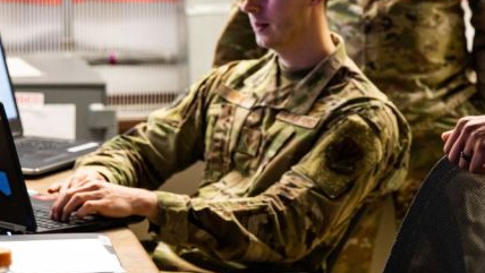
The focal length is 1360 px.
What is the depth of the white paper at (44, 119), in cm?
350.0
